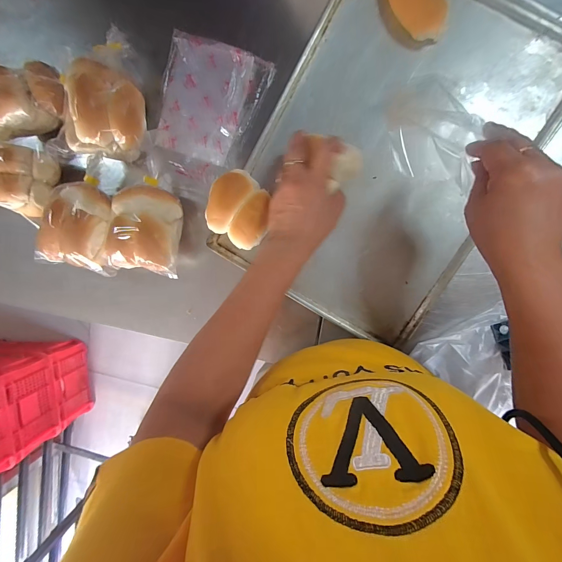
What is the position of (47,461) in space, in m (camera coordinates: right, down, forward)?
(-0.991, 0.767, 1.263)

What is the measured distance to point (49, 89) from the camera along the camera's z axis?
0.435m

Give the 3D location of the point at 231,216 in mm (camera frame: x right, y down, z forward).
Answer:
(-68, -89, 407)

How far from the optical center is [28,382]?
42.90 inches

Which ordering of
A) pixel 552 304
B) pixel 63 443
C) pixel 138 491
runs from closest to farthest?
1. pixel 138 491
2. pixel 552 304
3. pixel 63 443

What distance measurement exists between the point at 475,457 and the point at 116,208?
1.551 feet

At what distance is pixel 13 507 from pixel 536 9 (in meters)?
2.003

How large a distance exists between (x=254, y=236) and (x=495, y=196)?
0.269 meters

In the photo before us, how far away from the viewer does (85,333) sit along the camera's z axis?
1.318 meters

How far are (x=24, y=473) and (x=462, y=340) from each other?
1644mm

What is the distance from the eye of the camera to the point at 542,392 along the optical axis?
0.253 metres

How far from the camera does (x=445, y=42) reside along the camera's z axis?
38.2cm

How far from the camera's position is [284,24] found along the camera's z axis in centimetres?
50.5

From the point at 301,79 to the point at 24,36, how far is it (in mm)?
470

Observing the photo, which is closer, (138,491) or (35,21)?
(138,491)

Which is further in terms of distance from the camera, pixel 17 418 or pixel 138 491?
pixel 17 418

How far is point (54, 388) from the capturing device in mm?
1189

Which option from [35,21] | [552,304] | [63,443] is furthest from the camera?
[63,443]

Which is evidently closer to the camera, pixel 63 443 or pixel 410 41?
pixel 410 41

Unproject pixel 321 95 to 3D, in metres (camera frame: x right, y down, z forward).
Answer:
(0.055, -0.257, 0.410)

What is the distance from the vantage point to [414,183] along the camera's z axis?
406mm

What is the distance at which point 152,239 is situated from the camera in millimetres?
400

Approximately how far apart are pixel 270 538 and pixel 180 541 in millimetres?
54
